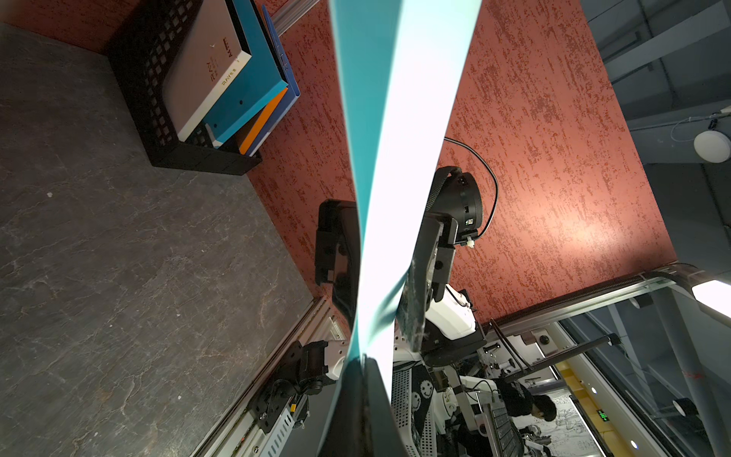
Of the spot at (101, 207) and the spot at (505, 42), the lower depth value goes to the spot at (101, 207).
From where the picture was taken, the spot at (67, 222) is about 0.384 meters away.
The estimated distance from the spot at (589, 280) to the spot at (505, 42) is 0.615 meters.
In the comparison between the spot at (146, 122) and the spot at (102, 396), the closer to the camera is the spot at (102, 396).
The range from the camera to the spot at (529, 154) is 0.660 meters.
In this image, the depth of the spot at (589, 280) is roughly 0.686 meters.
